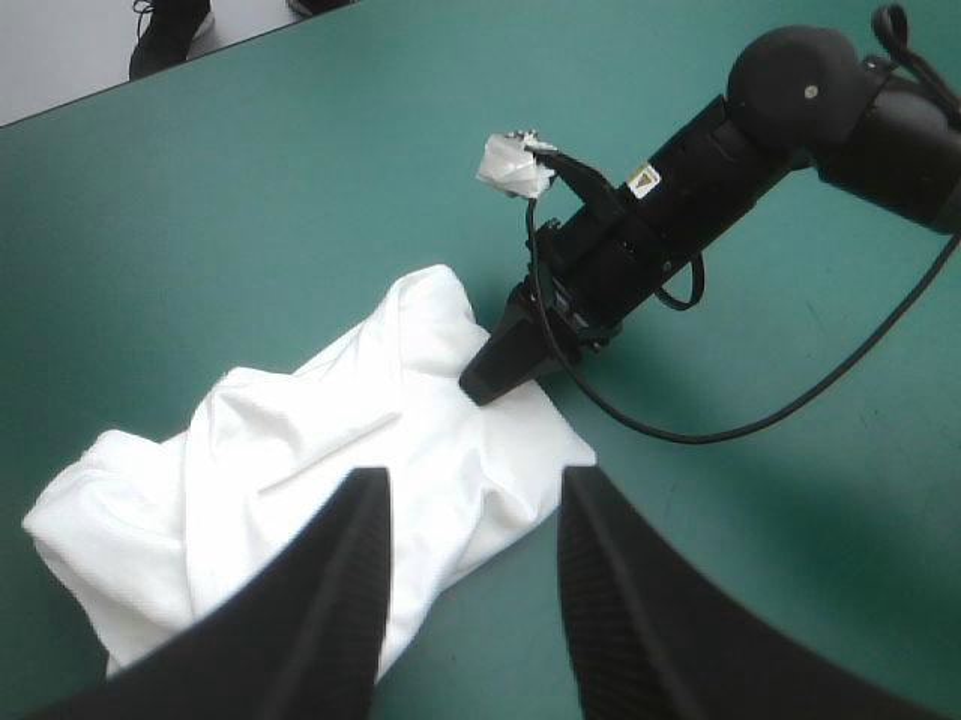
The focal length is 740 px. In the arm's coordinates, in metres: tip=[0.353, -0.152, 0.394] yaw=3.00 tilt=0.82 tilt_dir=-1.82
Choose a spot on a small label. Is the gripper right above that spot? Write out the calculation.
Small label: pixel (646, 179)
Where the gripper would land: (420, 639)
Offset right in the image ≈ 0.104 m
Offset up in the image ≈ 0.197 m
Image right, in the arm's axes = (cos(yaw), sin(yaw)) = (cos(3.00), sin(3.00)) = (-0.990, 0.141)
Image up, in the arm's axes = (-sin(yaw), cos(yaw)) = (-0.141, -0.990)
Move = offset right × image right + offset up × image up = 0.104 × (-0.990, 0.141) + 0.197 × (-0.141, -0.990) = (-0.131, -0.180) m
Goal = tip + move = (0.353, -0.152) + (-0.131, -0.180) = (0.222, -0.332) m
Distance to move = √((-0.131)² + (-0.180)²) = 0.223 m
Lined up (within 0.02 m)? 0.223 ≥ 0.02, so no
